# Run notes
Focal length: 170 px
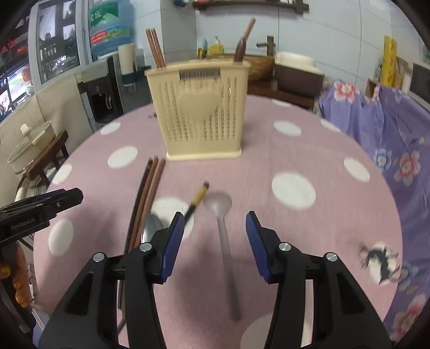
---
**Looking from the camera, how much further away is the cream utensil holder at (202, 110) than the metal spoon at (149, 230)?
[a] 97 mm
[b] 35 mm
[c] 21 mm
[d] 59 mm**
d

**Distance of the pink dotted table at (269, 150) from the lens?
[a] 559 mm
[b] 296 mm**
b

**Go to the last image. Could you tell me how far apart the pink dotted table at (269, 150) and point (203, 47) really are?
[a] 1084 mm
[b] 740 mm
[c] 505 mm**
a

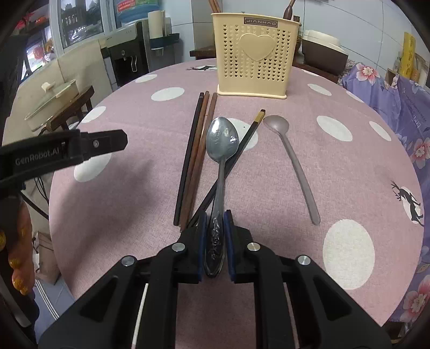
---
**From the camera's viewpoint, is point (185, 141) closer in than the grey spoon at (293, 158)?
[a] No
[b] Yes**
a

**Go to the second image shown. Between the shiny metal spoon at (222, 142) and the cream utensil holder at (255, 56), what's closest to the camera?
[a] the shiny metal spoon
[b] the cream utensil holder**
a

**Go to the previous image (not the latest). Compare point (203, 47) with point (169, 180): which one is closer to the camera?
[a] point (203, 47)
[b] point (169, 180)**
b

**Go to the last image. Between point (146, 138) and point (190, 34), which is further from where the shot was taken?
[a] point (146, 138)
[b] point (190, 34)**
b

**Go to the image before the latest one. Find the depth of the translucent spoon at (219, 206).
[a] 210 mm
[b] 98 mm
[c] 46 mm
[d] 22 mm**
a

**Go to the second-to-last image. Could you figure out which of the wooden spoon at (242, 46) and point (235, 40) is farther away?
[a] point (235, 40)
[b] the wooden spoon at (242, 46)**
a

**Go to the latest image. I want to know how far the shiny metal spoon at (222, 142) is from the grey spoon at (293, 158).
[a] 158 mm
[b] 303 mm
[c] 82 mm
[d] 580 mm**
c

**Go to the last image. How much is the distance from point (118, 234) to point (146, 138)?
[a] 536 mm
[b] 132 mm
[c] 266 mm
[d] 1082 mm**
b

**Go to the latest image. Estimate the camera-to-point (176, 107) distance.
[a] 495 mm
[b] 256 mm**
b

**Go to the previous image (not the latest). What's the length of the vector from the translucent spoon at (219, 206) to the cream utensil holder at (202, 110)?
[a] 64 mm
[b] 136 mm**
b

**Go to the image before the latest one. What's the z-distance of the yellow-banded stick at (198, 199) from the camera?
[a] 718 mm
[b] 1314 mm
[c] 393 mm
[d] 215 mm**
d

